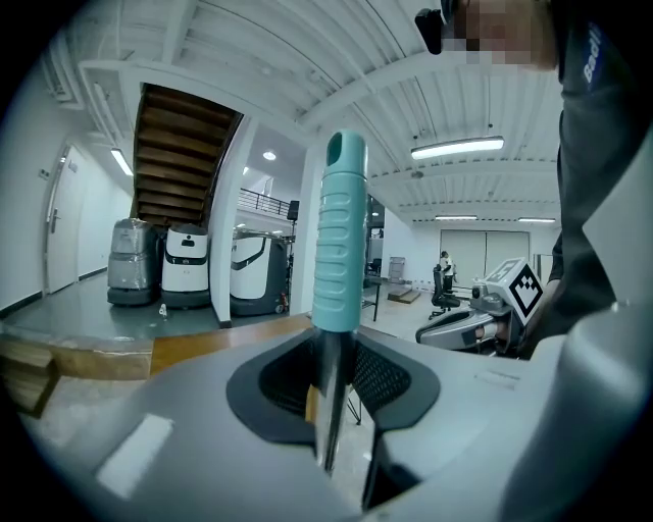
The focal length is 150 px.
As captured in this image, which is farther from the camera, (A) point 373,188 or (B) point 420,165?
(A) point 373,188

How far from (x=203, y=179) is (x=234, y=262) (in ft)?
4.82

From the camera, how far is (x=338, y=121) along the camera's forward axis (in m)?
1.63

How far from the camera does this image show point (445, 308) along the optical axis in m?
2.71

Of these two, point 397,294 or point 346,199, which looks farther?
point 397,294

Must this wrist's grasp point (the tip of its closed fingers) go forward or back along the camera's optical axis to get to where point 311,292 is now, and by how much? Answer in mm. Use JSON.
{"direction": "forward", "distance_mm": 1748}

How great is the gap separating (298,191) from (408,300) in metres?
7.04

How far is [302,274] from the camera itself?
1.78 meters

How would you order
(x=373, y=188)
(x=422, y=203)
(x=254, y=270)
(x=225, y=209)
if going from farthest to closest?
1. (x=422, y=203)
2. (x=373, y=188)
3. (x=254, y=270)
4. (x=225, y=209)

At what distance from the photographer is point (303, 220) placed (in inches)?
72.01

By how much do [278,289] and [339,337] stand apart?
2.06 metres

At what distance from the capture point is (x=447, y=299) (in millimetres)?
2594

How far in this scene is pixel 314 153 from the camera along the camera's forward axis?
1799 mm

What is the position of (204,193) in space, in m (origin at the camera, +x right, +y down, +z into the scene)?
(-2.045, -1.030, 2.032)

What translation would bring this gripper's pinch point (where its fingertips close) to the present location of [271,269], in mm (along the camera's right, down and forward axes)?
(-735, 132, 1796)

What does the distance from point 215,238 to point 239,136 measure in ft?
4.56

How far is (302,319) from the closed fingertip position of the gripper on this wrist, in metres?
0.88

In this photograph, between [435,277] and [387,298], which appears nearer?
[435,277]

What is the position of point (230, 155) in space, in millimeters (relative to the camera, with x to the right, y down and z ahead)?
(-1431, -1458, 1778)

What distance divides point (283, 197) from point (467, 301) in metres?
9.17

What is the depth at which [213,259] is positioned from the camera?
1619 mm

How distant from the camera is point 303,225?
1822 mm

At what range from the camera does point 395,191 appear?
3401 millimetres

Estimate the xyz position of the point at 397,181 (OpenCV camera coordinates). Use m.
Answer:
(1.333, -1.422, 2.661)

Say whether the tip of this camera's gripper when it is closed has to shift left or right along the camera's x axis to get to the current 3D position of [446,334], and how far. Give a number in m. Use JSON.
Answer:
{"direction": "right", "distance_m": 0.142}

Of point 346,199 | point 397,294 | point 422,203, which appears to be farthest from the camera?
point 397,294

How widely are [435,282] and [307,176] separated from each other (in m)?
3.18
